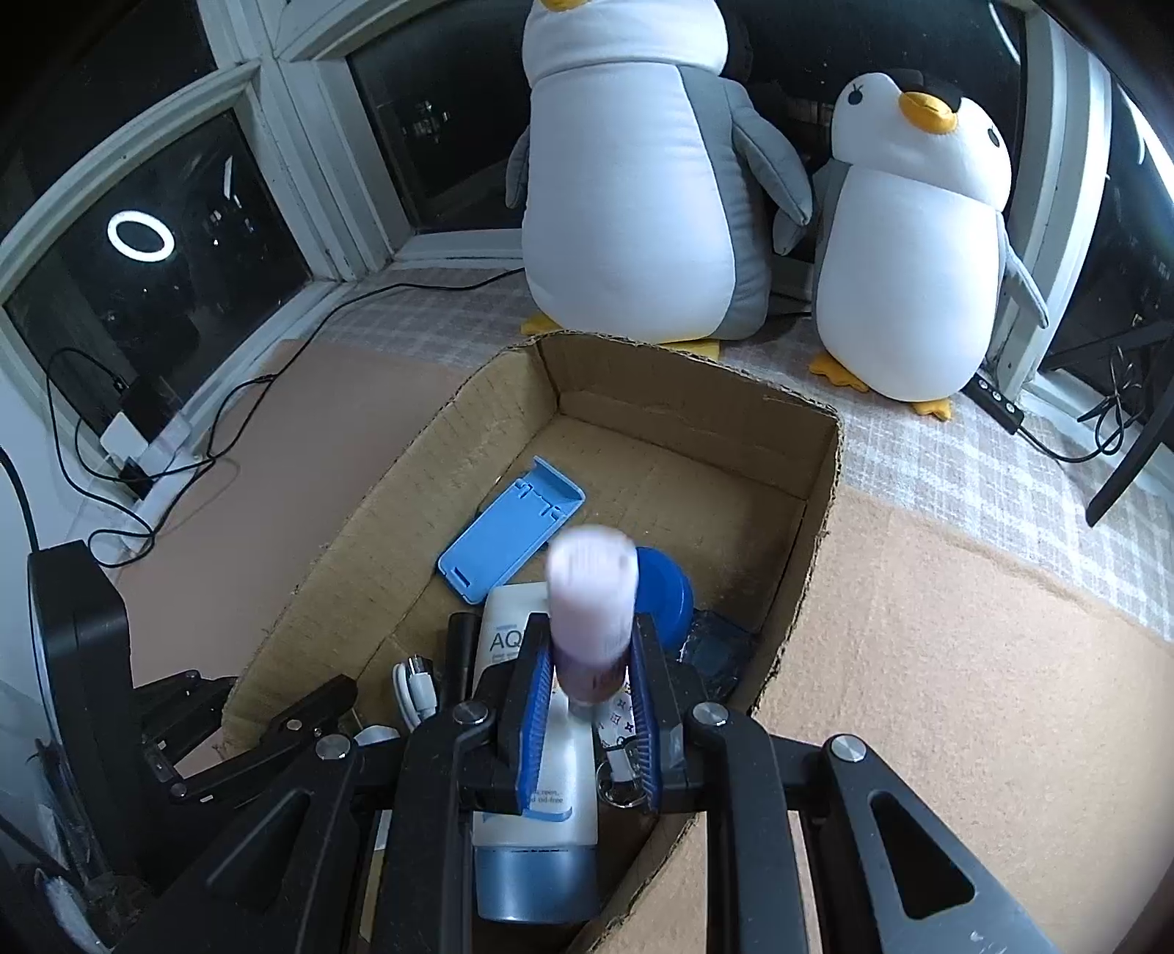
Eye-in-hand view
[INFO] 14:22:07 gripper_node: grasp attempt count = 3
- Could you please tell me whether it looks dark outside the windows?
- Yes, it looks dark outside the windows.
- In the real world, how long is the object at (507, 529)? Use millimeters. Tell me briefly.
- End to end, the object at (507, 529) spans about 79 mm.
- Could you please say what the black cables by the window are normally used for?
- Carrying electrical power or signals
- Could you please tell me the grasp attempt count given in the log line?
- The grasp attempt count in the log line is 3.
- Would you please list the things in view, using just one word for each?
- Penguins, box, bottle, gripper, windows, cables, cardboard, keyring
